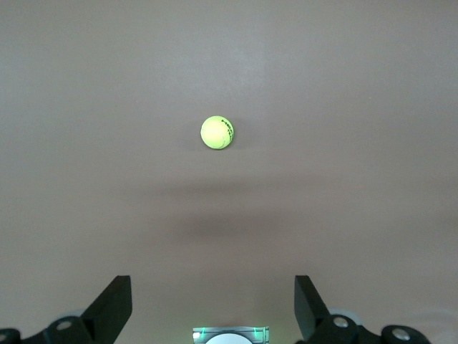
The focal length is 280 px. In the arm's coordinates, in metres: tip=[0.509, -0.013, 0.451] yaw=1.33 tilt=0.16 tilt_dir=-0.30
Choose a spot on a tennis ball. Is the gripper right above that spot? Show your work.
Tennis ball: pixel (217, 132)
Spot straight below the gripper: (228, 153)
Gap right in the picture ≈ -0.019 m
Gap up in the picture ≈ 0.051 m
Picture right, in the arm's axes = (cos(yaw), sin(yaw)) = (cos(1.33), sin(1.33)) = (0.238, 0.971)
Picture up, in the arm's axes = (-sin(yaw), cos(yaw)) = (-0.971, 0.238)
Move = gap right × picture right + gap up × picture up = -0.019 × (0.238, 0.971) + 0.051 × (-0.971, 0.238) = (-0.054, -0.006) m
New position = tip + move = (0.509, -0.013) + (-0.054, -0.006) = (0.455, -0.019) m
Distance to move = √((-0.054)² + (-0.006)²) = 0.054 m
Lined up (within 0.02 m)? 0.054 ≥ 0.02, so no
